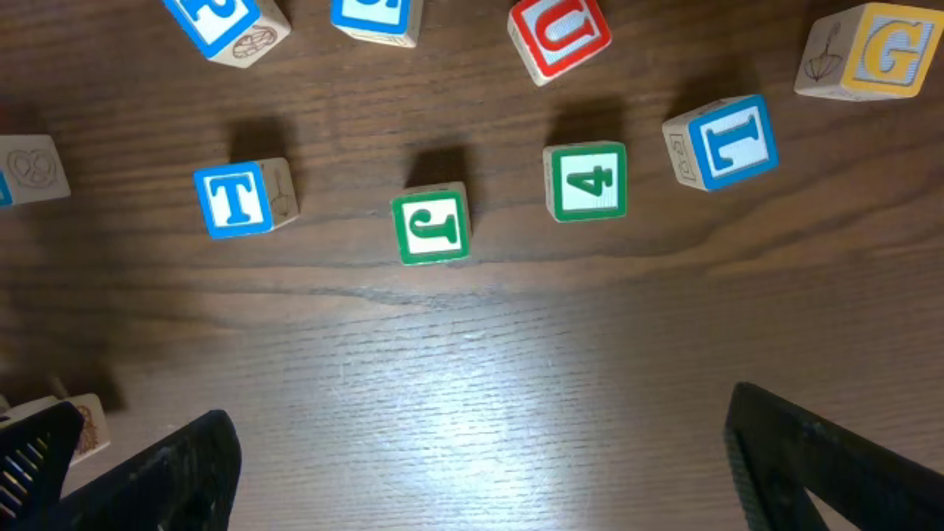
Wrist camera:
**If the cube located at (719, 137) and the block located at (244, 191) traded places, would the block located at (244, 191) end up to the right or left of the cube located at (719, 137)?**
Right.

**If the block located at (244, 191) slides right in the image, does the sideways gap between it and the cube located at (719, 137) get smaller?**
Yes.

